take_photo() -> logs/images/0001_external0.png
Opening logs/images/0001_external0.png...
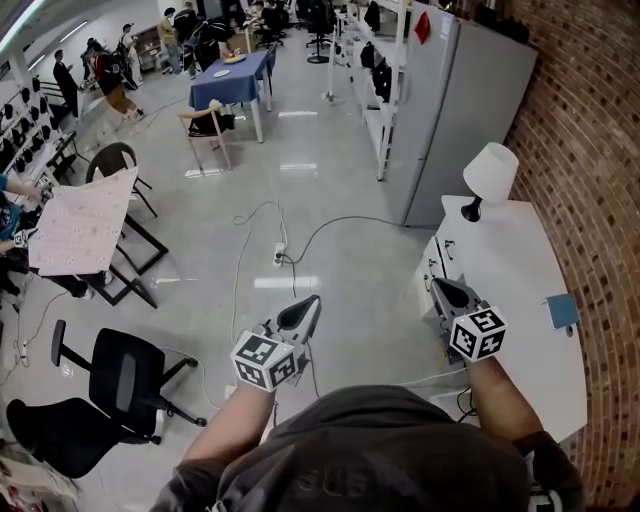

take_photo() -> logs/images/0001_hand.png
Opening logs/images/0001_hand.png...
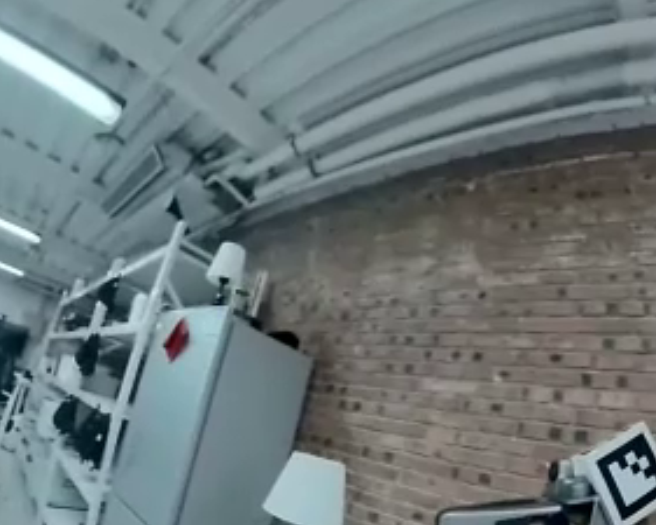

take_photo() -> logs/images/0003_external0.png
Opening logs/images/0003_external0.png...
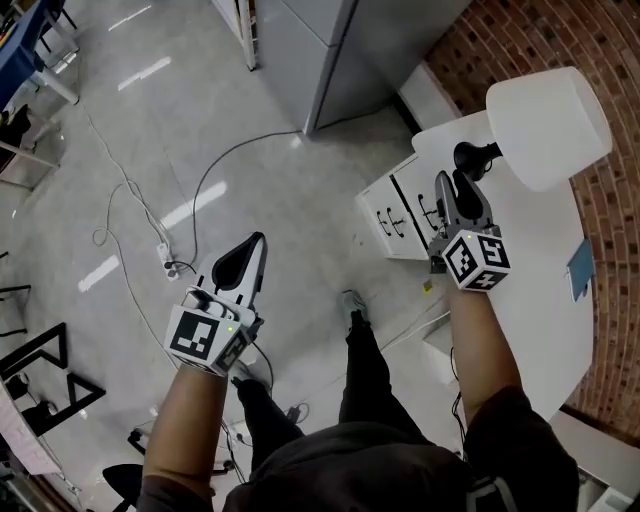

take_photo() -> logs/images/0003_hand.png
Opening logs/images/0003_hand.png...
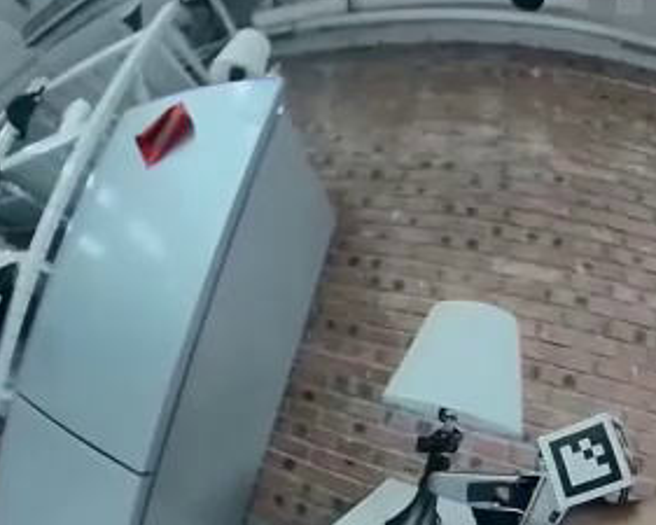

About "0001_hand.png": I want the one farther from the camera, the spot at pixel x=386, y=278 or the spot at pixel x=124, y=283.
The spot at pixel x=124, y=283
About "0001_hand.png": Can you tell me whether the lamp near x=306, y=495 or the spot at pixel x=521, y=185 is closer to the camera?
The lamp near x=306, y=495
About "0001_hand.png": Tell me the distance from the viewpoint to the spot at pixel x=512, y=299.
1.26 metres
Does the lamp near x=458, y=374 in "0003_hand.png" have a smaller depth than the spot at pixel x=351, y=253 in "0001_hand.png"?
Yes
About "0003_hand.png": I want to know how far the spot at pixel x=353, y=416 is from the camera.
0.99 metres
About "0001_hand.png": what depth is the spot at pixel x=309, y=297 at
1.88 metres
